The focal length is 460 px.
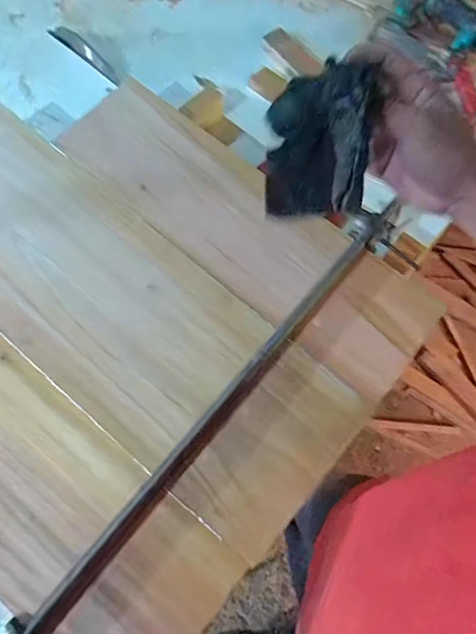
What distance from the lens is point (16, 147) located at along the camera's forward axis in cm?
67.9

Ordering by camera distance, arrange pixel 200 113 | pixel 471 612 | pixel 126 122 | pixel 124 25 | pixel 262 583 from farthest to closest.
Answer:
pixel 262 583 → pixel 124 25 → pixel 200 113 → pixel 126 122 → pixel 471 612

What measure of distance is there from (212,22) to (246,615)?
1.427m

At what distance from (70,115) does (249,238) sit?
1.374 ft

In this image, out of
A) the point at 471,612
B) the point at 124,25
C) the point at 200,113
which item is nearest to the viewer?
the point at 471,612

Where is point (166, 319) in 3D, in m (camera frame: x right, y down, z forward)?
(-0.097, 0.003, 0.612)

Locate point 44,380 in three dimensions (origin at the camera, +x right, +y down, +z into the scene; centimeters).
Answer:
(-24.4, 8.1, 57.7)

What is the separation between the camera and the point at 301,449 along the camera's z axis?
579 millimetres

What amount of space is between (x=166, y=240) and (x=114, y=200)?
0.100 m

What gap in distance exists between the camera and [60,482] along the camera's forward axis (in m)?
0.546

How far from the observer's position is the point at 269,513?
0.548 meters

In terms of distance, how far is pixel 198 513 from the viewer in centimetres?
54.6

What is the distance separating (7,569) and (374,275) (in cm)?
57.9

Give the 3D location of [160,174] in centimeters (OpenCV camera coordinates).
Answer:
(-11.7, -21.4, 68.6)

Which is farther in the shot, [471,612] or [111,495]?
[111,495]

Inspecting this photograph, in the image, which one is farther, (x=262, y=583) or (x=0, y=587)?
(x=262, y=583)

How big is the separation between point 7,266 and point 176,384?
0.925 ft

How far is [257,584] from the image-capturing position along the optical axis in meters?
1.272

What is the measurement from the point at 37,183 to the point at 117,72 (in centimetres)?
29.7

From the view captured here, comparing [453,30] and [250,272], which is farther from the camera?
[453,30]

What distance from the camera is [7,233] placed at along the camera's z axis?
25.07 inches

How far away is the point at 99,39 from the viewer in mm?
820

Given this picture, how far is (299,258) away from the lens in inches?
25.59
